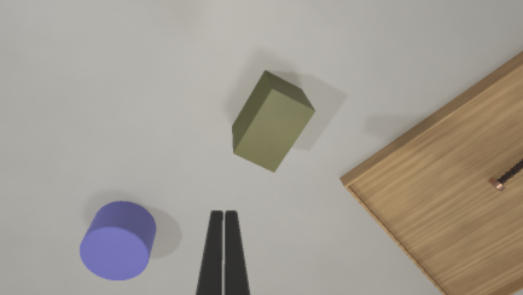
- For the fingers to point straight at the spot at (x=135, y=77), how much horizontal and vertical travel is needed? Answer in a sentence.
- Lining up the fingers on the spot at (x=135, y=77) means moving them 0.065 metres to the left and 0.016 metres up.
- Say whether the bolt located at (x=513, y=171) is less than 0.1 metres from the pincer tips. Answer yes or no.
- No
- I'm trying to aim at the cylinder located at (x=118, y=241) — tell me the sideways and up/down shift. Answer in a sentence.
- Pointing the fingers straight at the cylinder located at (x=118, y=241) calls for a shift of 0.081 metres to the left and 0.102 metres down.
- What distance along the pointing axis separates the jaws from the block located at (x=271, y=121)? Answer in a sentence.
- The approach depth from the fingertips to the block located at (x=271, y=121) is about 0.090 metres.
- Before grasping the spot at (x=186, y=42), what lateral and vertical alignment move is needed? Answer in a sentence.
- Lining up the fingers on the spot at (x=186, y=42) means moving them 0.027 metres to the left and 0.042 metres up.
